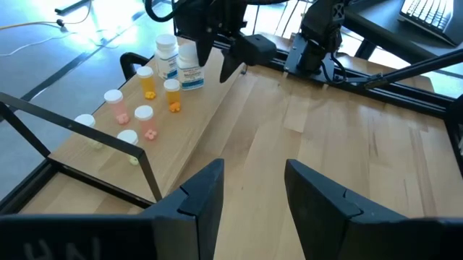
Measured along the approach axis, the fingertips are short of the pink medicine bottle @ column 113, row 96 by twenty-seven centimetres.
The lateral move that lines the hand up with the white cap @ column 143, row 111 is fifteen centimetres to the left.
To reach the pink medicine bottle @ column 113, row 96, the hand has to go left.
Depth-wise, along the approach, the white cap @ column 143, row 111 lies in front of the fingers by twenty-five centimetres.
